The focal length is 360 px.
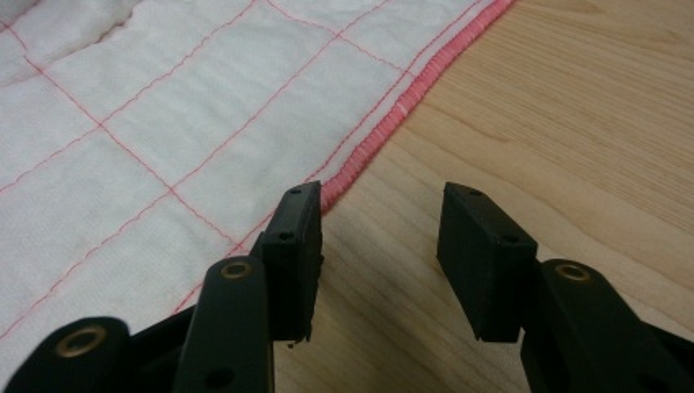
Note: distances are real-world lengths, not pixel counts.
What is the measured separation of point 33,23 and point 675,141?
283 millimetres

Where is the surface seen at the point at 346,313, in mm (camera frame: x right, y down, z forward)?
(0, 34, 104)

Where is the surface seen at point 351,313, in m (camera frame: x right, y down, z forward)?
(0.001, 0.034, 0.104)

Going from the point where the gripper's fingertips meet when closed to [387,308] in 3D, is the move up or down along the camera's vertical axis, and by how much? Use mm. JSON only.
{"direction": "down", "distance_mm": 26}

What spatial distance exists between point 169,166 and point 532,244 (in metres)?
0.120

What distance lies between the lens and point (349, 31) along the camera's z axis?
162 mm

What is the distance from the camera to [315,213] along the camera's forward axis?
0.085 m

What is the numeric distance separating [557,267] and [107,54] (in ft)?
0.627

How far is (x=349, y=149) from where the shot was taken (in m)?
0.131

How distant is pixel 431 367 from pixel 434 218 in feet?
0.147

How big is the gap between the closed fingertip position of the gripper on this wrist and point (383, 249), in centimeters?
1.1

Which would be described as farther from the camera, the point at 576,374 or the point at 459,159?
the point at 459,159

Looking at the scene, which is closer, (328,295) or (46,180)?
(328,295)

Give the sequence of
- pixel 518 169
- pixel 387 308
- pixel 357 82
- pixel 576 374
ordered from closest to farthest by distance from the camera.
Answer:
1. pixel 576 374
2. pixel 387 308
3. pixel 518 169
4. pixel 357 82

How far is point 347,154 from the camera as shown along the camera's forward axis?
130mm

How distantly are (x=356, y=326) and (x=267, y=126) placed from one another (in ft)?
0.263

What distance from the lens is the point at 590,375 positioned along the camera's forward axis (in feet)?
0.153

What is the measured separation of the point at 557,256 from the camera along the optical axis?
0.363 ft

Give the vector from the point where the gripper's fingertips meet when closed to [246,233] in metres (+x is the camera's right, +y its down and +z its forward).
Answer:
(-0.041, 0.006, 0.004)

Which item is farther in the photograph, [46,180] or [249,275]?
[46,180]

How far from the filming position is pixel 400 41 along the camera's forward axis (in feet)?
0.518

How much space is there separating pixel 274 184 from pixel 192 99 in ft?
0.183

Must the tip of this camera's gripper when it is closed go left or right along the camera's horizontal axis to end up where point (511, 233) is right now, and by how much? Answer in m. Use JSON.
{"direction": "right", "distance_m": 0.024}

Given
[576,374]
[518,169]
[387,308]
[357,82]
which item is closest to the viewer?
[576,374]

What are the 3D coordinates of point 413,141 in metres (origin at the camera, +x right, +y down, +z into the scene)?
(0.025, -0.020, 0.132)

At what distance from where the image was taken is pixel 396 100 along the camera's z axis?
0.464 feet

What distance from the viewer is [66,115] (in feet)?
0.470
